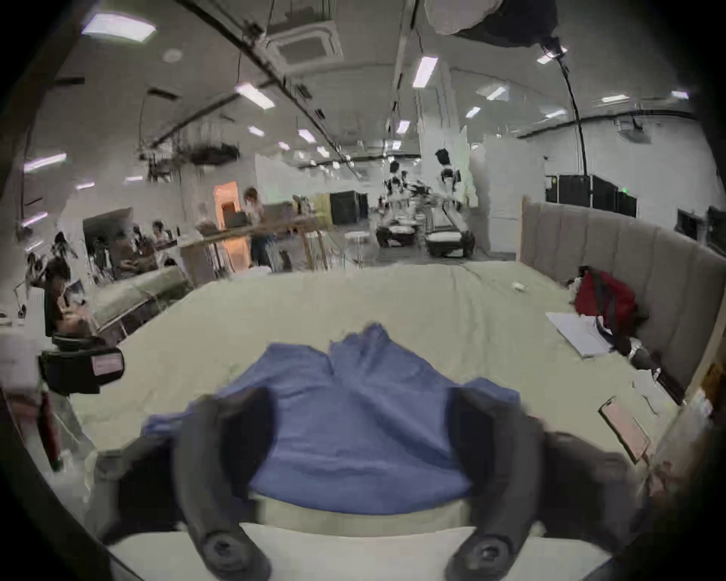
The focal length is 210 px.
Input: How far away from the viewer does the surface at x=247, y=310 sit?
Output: The camera is 0.78 meters from the surface at x=247, y=310.
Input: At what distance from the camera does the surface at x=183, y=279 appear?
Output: The depth is 1.68 meters.
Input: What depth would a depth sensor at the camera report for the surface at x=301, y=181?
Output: It's about 7.23 meters away.
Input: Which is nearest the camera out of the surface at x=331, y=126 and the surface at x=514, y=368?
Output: It looks like the surface at x=514, y=368 is nearer.
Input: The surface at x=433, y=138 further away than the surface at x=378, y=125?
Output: no
